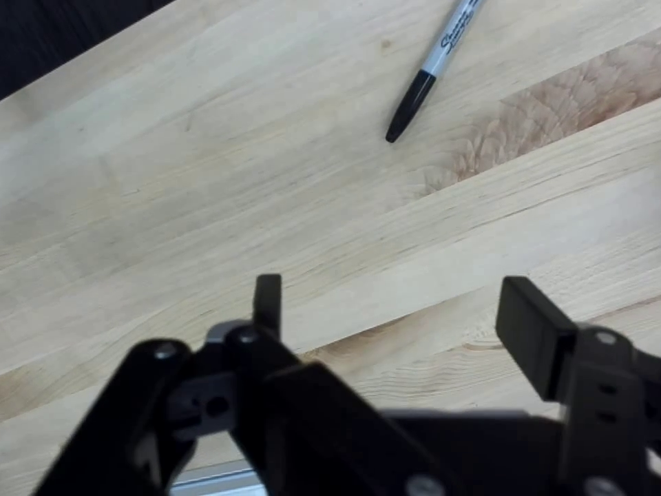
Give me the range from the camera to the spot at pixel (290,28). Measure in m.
Looks like 0.34 m.
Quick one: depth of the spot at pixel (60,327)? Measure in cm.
Approximately 42 cm.
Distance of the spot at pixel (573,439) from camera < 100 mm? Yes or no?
yes
